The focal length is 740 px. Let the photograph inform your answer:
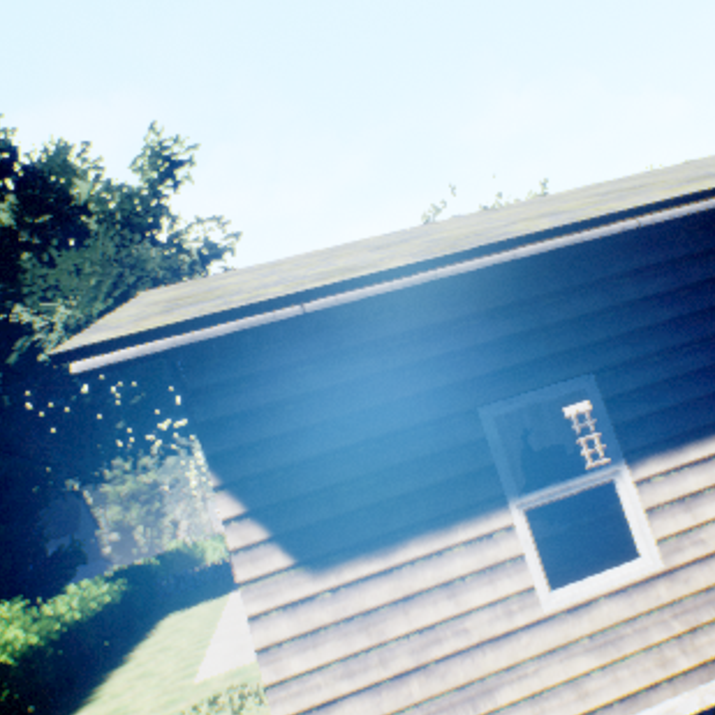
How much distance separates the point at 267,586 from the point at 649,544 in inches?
116

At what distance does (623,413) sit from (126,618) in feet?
105

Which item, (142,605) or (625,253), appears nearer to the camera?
(625,253)

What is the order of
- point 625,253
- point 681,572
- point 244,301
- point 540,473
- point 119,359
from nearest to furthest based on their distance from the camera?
point 119,359 → point 244,301 → point 681,572 → point 625,253 → point 540,473

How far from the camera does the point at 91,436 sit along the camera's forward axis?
125 ft

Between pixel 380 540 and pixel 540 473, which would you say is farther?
pixel 540 473

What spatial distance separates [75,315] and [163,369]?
5.11 metres

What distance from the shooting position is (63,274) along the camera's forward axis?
31.7 meters

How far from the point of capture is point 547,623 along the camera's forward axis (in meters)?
5.58

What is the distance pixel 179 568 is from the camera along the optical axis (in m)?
73.2

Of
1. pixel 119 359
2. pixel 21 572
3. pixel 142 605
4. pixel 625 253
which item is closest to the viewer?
pixel 119 359

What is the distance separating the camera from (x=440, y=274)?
4713 mm

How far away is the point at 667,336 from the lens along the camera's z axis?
6.15 metres

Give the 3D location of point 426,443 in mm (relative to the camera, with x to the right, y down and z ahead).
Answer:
(550, 652, 5736)

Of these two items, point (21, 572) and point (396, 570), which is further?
point (21, 572)

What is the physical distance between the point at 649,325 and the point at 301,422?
9.93 feet

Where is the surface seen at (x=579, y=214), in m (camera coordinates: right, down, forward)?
(1.70, -1.09, 5.48)

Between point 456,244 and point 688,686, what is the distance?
3.77 meters

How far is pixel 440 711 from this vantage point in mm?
5377

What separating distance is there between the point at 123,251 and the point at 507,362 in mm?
28168

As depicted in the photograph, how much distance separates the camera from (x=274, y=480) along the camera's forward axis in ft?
18.2

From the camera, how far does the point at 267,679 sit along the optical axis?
529cm

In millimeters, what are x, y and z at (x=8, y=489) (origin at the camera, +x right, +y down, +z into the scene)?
(-17640, 6615, 39069)
